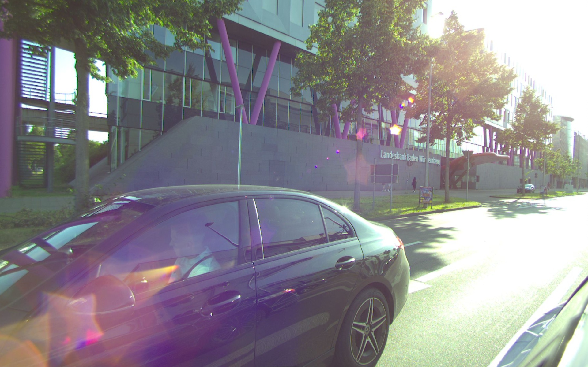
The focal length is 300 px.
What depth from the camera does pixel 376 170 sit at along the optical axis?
14771 mm

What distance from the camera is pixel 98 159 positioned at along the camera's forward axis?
29635 mm

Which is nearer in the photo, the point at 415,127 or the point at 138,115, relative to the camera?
the point at 138,115

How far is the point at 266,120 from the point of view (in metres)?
25.9

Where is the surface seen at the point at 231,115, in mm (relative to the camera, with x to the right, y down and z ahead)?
(-4573, -4885, 23874)

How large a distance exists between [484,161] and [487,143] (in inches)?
433

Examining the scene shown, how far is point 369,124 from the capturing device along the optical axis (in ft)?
114

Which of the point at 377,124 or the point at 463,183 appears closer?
the point at 377,124

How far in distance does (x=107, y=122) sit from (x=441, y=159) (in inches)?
1608

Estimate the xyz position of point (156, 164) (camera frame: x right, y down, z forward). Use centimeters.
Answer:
(-811, -87, 1837)

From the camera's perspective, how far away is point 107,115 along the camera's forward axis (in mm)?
18756

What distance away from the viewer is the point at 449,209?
52.3ft

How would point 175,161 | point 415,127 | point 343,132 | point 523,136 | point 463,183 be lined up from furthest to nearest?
point 463,183, point 415,127, point 523,136, point 343,132, point 175,161

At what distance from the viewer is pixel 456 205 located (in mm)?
17214

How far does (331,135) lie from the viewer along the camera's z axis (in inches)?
1215

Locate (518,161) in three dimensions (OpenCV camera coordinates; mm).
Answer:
(54865, -4294, 73060)

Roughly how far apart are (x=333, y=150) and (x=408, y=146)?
1612 centimetres

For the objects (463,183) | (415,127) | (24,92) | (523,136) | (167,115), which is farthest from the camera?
(463,183)

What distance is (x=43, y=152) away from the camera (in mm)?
19322

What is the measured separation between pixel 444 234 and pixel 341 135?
21.5 meters

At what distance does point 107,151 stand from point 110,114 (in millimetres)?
2221

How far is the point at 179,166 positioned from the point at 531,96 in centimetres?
3644

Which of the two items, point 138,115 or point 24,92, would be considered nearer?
point 138,115
